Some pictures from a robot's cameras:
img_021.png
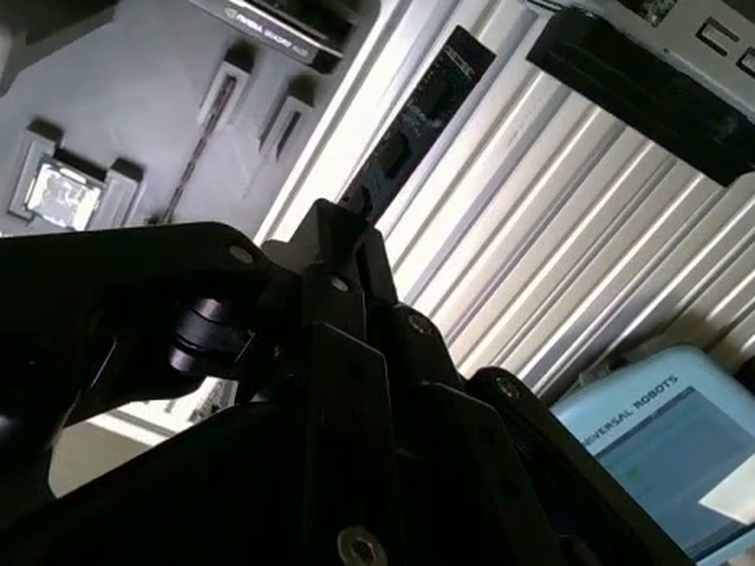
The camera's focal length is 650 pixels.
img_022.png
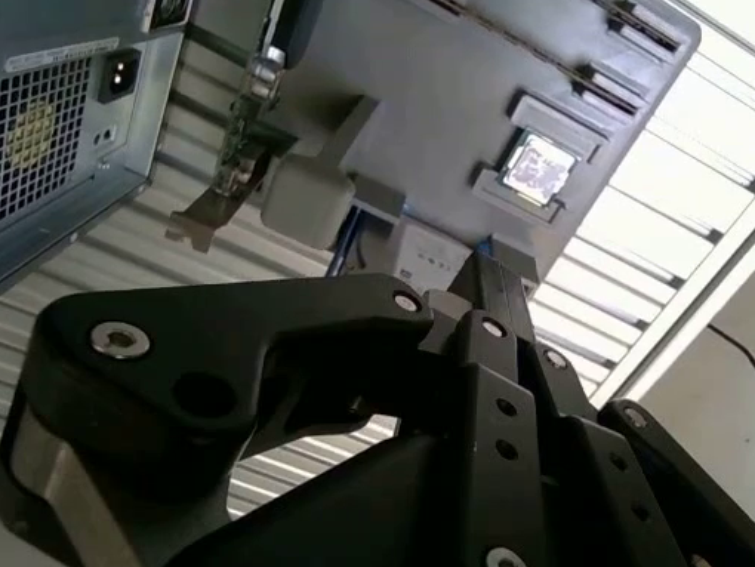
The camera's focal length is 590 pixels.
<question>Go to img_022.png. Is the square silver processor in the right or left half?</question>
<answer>Right</answer>
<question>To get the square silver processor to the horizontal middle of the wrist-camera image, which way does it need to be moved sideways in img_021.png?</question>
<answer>Right</answer>
